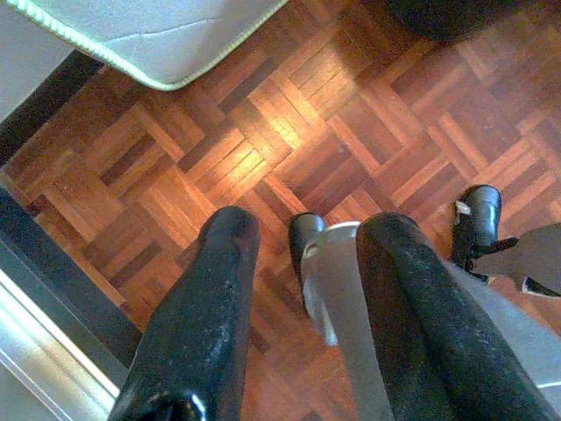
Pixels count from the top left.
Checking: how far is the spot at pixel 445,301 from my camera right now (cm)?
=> Roughly 6.4cm.
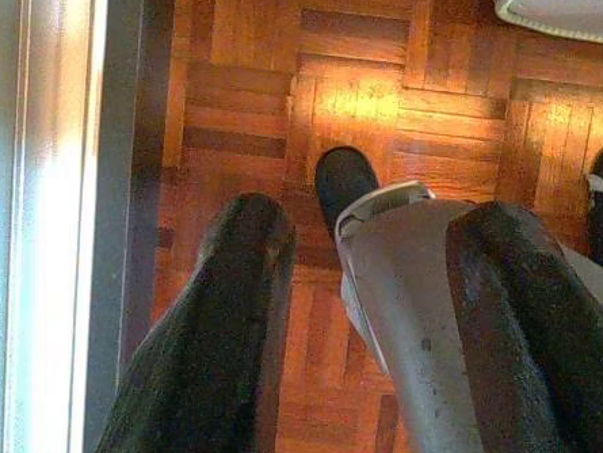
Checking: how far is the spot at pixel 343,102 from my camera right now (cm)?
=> Roughly 61.9cm.
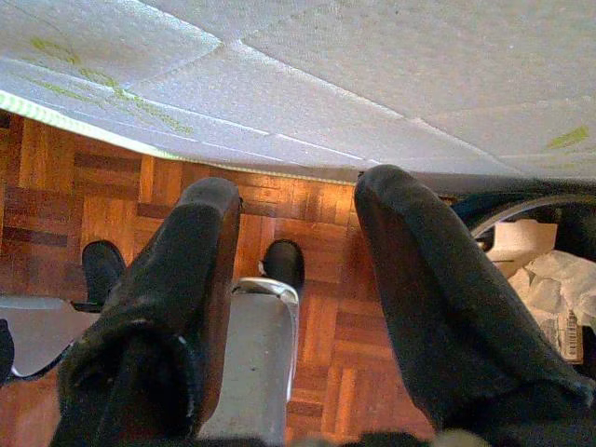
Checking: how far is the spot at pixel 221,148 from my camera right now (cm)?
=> Roughly 40.3cm.
